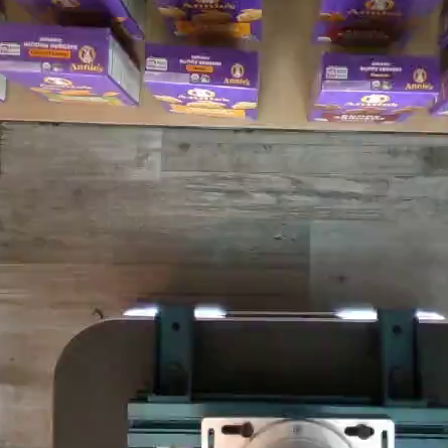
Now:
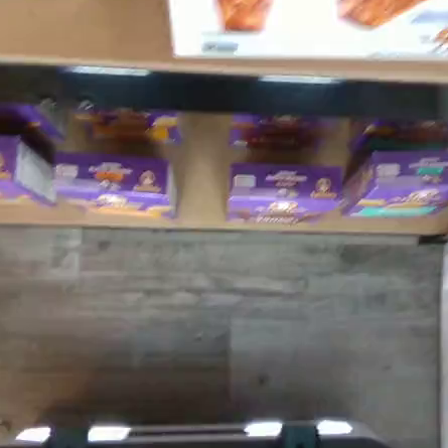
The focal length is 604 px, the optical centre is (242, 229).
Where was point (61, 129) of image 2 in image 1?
[142, 26]
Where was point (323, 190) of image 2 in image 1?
[419, 82]
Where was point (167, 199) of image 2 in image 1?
[255, 94]
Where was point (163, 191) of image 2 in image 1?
[253, 85]
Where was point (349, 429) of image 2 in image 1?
[441, 318]
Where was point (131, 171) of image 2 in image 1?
[220, 64]
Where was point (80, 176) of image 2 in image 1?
[170, 69]
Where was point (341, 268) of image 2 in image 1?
[424, 170]
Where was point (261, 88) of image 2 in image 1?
out of view
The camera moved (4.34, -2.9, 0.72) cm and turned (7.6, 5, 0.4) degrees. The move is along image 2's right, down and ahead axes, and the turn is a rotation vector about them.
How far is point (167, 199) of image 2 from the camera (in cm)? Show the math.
In image 1: (255, 94)
Lens distortion: small
With the camera's turn undone = (255, 94) rotated by (-7.6, -5, -0.4) degrees = (202, 176)
Disparity in x = 202 - 167 = 35 px
Pixels from centre = 202 - 242 = -40 px
Depth = (focal length · move right - pixels from centre · move ahead) / disparity = (604 · 4.34 - (-40) · 0.72) / 35 = (2621.36 - (-28.8)) / 35 = 2650.16 / 35 = 75.7 cm
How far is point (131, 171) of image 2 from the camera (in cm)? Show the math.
In image 1: (220, 64)
Lens distortion: small
With the camera's turn undone = (220, 64) rotated by (-7.6, -5, -0.4) degrees = (167, 147)
Disparity in x = 167 - 131 = 36 px
Pixels from centre = 167 - 242 = -75 px
Depth = (focal length · move right - pixels from centre · move ahead) / disparity = (604 · 4.34 - (-75) · 0.72) / 36 = (2621.36 - (-54)) / 36 = 2675.36 / 36 = 74.3 cm
